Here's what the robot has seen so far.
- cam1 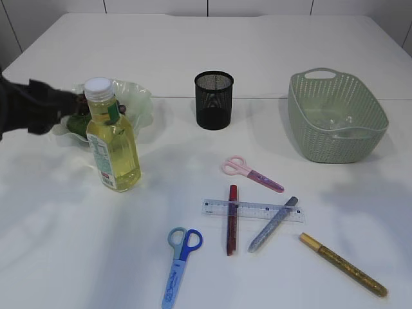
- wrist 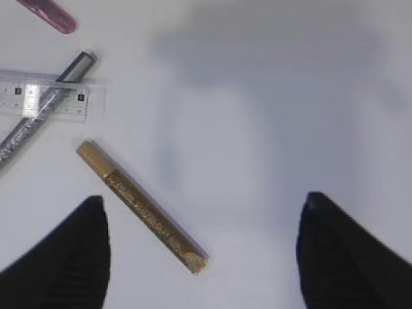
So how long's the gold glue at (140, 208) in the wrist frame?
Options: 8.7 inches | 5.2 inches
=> 5.2 inches
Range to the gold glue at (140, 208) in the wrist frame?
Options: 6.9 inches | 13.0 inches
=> 13.0 inches
